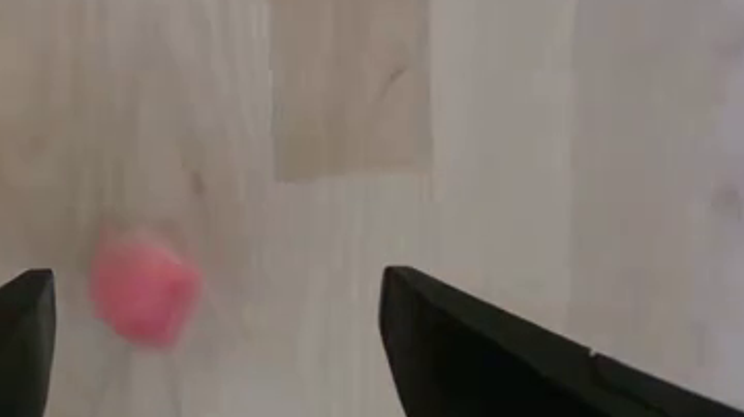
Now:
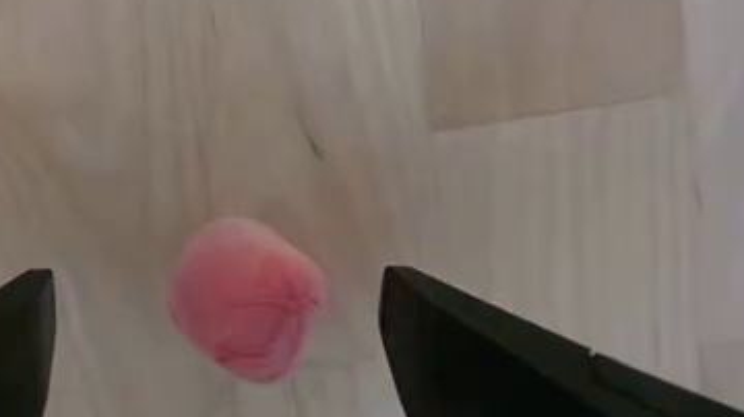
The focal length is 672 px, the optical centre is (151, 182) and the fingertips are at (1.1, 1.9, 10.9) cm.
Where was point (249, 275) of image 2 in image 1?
[152, 275]
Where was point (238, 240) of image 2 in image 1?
[144, 248]
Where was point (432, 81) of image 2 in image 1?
[279, 147]
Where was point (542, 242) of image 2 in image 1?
[341, 266]
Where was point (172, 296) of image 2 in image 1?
[92, 286]
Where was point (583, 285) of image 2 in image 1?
[364, 298]
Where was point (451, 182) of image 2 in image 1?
[287, 219]
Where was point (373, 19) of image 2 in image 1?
[243, 99]
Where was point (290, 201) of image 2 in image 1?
[178, 222]
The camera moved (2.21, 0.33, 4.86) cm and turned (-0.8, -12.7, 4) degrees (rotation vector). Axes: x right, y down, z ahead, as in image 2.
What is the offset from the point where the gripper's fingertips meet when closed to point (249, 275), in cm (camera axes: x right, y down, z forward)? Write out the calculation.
Same point in image 1: (152, 275)
Lens distortion: small
Without the rotation = (152, 275) rotated by (0.8, 12.7, -4) degrees = (310, 262)
Parallax in x = 310 - 249 = 61 px
Pixels from centre = 310 - 151 = 159 px
Depth = (focal length · move right - pixels from centre · move ahead) / parallax = (672 · 2.21 - 159 · 4.86) / 61 = (1485.12 - 772.74) / 61 = 712.38 / 61 = 11.7 cm
Right of the camera = (x - centre x) · depth / focal length = (249 - 151) · 11.7 / 672 = 1.7 cm
Down from the camera = (y - centre y) · depth / focal length = (275 - 182) · 11.7 / 672 = 1.6 cm
From the fingertips = (right, down, depth) - fingertips = (1.7, 1.6, 11.7) - (1.1, 1.9, 10.9) = (0.6, -0.3, 0.8) cm
Between the fingers? maybe
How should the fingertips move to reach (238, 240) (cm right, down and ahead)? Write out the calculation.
Same point in image 1: (144, 248)
Lens distortion: small
Without the rotation = (144, 248) rotated by (0.8, 12.7, -4) degrees = (299, 235)
Parallax in x = 299 - 238 = 61 px
Pixels from centre = 299 - 151 = 148 px
Depth = (focal length · move right - pixels from centre · move ahead) / parallax = (672 · 2.21 - 148 · 4.86) / 61 = (1485.12 - 719.28) / 61 = 765.84 / 61 = 12.6 cm
Right of the camera = (x - centre x) · depth / focal length = (238 - 151) · 12.6 / 672 = 1.6 cm
Down from the camera = (y - centre y) · depth / focal length = (240 - 182) · 12.6 / 672 = 1.1 cm
From the fingertips = (right, down, depth) - fingertips = (1.6, 1.1, 12.6) - (1.1, 1.9, 10.9) = (0.5, -0.8, 1.7) cm
Between the fingers? no
